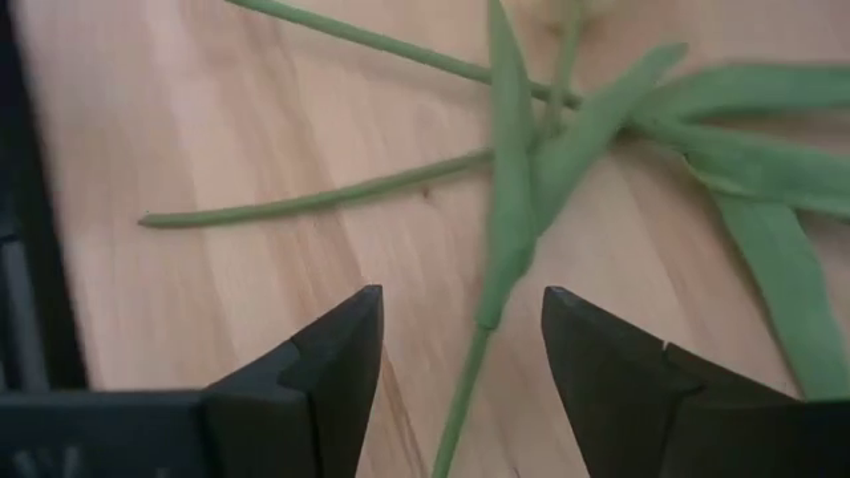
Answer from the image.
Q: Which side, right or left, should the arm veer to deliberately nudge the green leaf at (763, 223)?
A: right
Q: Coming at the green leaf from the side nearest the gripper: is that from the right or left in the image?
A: left
